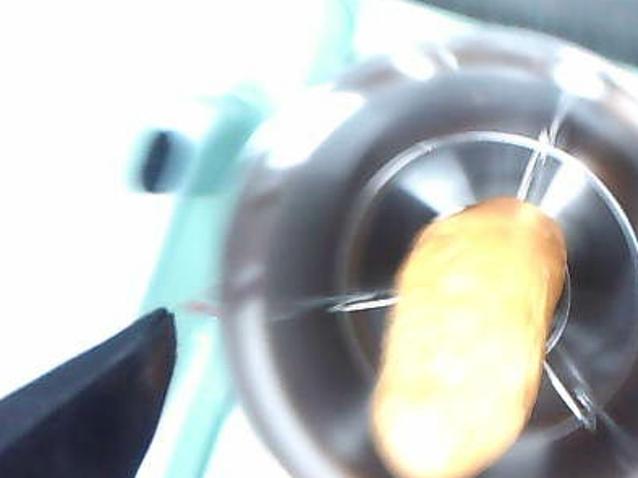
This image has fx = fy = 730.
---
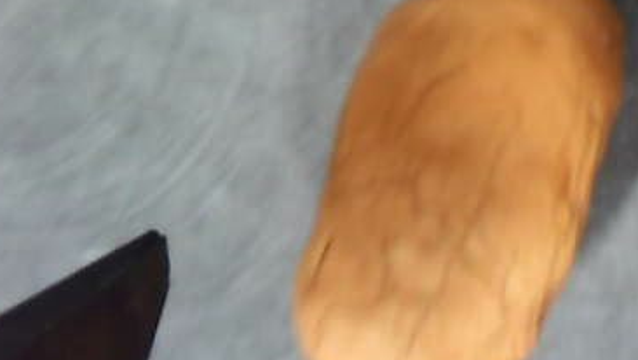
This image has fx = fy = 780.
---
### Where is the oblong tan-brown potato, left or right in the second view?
right

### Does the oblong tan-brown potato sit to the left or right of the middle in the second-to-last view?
right

